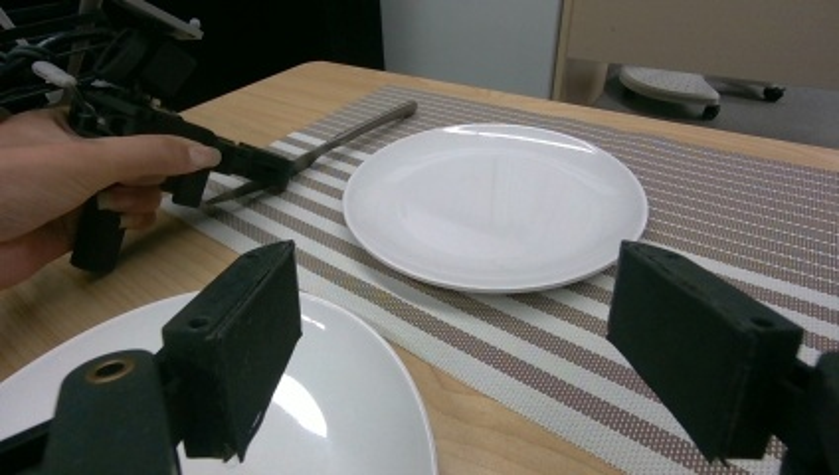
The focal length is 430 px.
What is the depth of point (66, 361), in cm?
20.0
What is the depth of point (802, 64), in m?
1.085
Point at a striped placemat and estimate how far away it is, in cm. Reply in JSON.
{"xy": [745, 210], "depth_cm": 28.7}
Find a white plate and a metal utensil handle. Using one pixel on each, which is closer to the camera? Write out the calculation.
White plate: pixel (493, 206), depth ≈ 30.5 cm
Metal utensil handle: pixel (402, 111), depth ≈ 43.5 cm
Compare the depths: 30.5 < 43.5
Closer: white plate
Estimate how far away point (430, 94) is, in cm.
49.3
